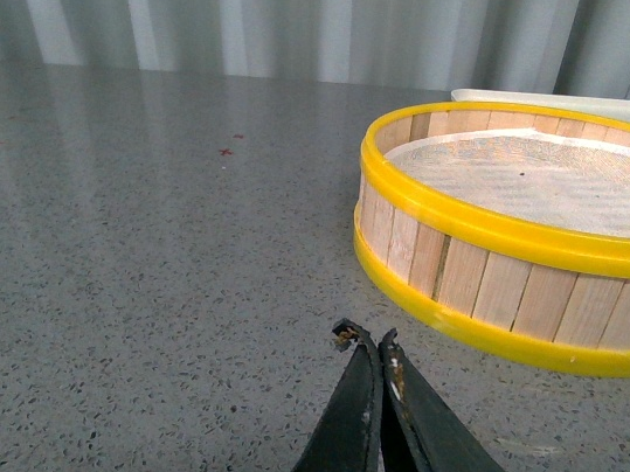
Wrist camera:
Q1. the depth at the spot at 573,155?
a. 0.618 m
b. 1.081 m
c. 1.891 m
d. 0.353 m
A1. d

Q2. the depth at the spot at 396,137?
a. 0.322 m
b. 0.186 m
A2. a

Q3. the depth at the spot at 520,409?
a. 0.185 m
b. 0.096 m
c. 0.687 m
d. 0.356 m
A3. a

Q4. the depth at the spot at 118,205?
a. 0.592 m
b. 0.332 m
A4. b

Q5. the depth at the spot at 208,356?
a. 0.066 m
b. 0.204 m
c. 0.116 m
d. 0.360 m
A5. b

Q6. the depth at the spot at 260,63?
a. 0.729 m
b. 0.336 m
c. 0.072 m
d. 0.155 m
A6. a

